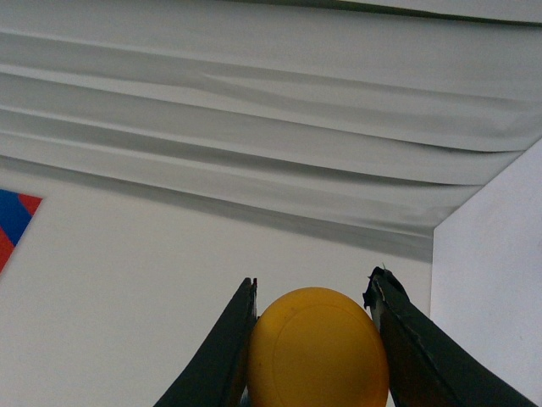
Quick one: depth of the point at column 410, row 162 (cm)? 60.0 cm, roughly.
Now find how far the point at column 514, row 288 is from the point at column 410, row 162. (in cm) approx 25.9 cm
what is distance of the point at column 182, row 192 to the camera
(in cm) It's 87.6 cm away.
How far off is the point at column 212, row 344 from whoever took this picture (cm)? Close to 7.1 cm.
I want to know how far the point at column 324, row 155 is from the camera. (in cm) The depth is 61.1 cm.
What's the z-distance of the point at column 514, row 288 from the camera (cm)? Depth: 52.3 cm.
